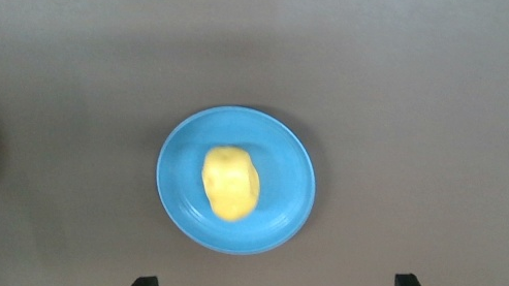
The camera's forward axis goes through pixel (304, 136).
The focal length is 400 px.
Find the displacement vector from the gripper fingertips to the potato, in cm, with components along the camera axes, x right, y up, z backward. -7.2, 0.8, -29.4
